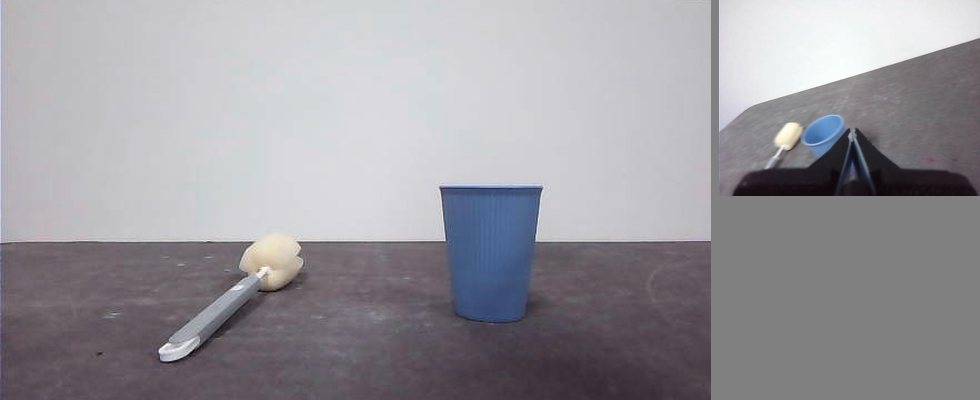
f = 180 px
Which of the cup at (823, 132) and the brush at (786, 139) is the camera farther from?
1: the brush
2: the cup
Answer:
1
From where this photo was taken, how far away is point (727, 45)?
1: 50.2 centimeters
2: 89.9 centimeters
Answer:
2
Quick one: depth of point (945, 100)?
1: 82.7 centimeters
2: 156.2 centimeters
3: 23.1 centimeters
4: 43.7 centimeters
Answer:
4
Does point (873, 131) lie beyond 80 centimeters of the camera?
1: No
2: Yes
Answer:
1
Which is closer to the camera if you compare point (852, 135) and point (944, 83)?
1: point (852, 135)
2: point (944, 83)
Answer:
1
How far do you reckon the brush at (786, 139) is from the cup at (823, 132)?
1: 19.4 centimeters
2: 12.2 centimeters
Answer:
1
Compared with point (972, 26), is point (720, 79) farther from the camera?
1: No
2: Yes
Answer:
2
What is the direct line distance between point (944, 83) and point (720, 79)?
1: 66.8 centimeters
2: 111.5 centimeters
Answer:
2
